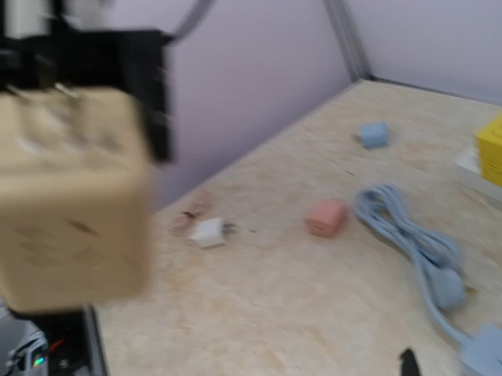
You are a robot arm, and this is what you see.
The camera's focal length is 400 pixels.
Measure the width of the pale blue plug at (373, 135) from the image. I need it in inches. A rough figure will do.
2

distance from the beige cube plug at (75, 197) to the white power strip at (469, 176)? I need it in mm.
478

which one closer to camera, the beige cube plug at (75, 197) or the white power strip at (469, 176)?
beige cube plug

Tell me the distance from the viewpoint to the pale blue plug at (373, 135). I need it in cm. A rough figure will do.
62

